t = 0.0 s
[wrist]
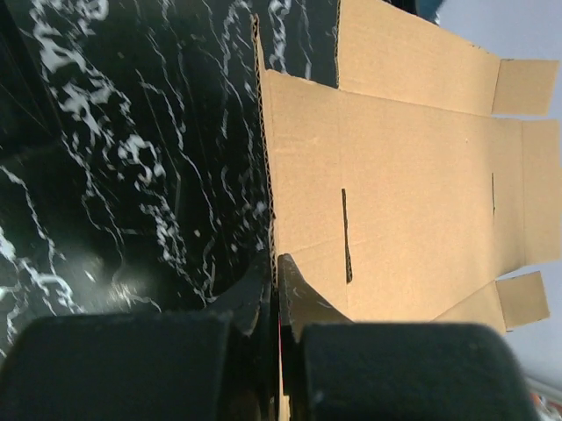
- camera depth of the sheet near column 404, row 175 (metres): 0.258
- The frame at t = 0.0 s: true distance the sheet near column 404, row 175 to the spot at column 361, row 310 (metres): 0.105
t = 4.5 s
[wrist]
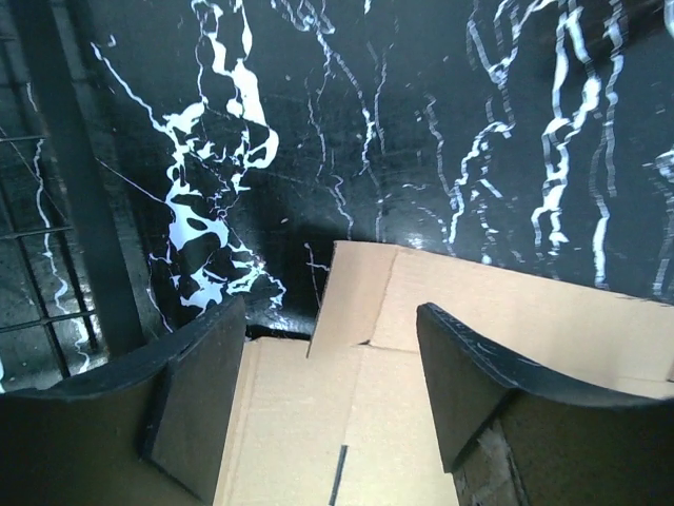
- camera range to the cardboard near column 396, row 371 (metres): 0.241
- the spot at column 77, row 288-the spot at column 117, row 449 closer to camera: spot at column 117, row 449
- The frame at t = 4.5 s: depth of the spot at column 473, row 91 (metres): 0.236
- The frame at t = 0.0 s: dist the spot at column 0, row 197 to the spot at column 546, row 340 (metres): 0.948
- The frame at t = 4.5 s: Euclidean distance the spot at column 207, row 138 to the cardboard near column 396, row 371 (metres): 0.163
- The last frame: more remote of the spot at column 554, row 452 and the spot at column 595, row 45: spot at column 595, row 45
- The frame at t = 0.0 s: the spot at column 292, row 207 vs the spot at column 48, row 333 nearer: spot at column 48, row 333
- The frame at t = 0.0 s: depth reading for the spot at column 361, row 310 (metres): 0.229
